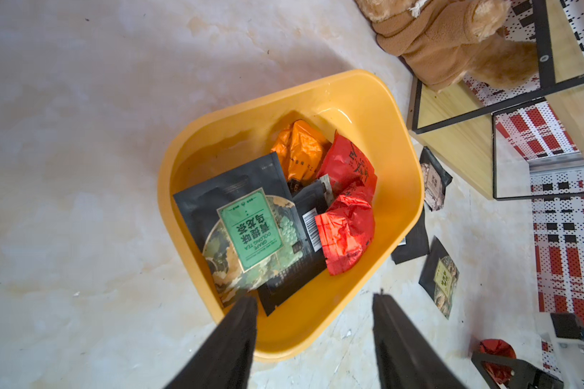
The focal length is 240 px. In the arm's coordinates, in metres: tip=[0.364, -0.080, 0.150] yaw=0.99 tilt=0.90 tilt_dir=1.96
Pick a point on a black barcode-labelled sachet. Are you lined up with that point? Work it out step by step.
Black barcode-labelled sachet: pixel (308, 217)
Where the gripper would land if it went straight down: (231, 273)
Error right in the picture ≈ 0.065 m
Error up in the picture ≈ 0.039 m
Picture right, in the arm's axes = (cos(yaw), sin(yaw)) = (cos(0.99), sin(0.99)) = (0.549, 0.836)
Picture up, in the arm's axes = (-sin(yaw), cos(yaw)) = (-0.836, 0.549)
Move = error right × picture right + error up × picture up = 0.065 × (0.549, 0.836) + 0.039 × (-0.836, 0.549) = (0.003, 0.076) m
Target = tip + move = (0.364, -0.080) + (0.003, 0.076) = (0.367, -0.004) m
Distance to move = √(0.003² + 0.076²) = 0.076 m
Lined up (within 0.02 m)? 0.076 ≥ 0.02, so no
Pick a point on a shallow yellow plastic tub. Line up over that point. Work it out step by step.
Shallow yellow plastic tub: pixel (347, 102)
Where the gripper would land if it went straight down: (231, 273)
Error right in the picture ≈ 0.124 m
Error up in the picture ≈ 0.168 m
Picture right, in the arm's axes = (cos(yaw), sin(yaw)) = (cos(0.99), sin(0.99)) = (0.549, 0.836)
Picture up, in the arm's axes = (-sin(yaw), cos(yaw)) = (-0.836, 0.549)
Move = error right × picture right + error up × picture up = 0.124 × (0.549, 0.836) + 0.168 × (-0.836, 0.549) = (-0.072, 0.196) m
Target = tip + move = (0.364, -0.080) + (-0.072, 0.196) = (0.292, 0.116) m
Distance to move = √((-0.072)² + 0.196²) = 0.209 m
Lined up before moving (within 0.02 m)? 0.209 ≥ 0.02, so no
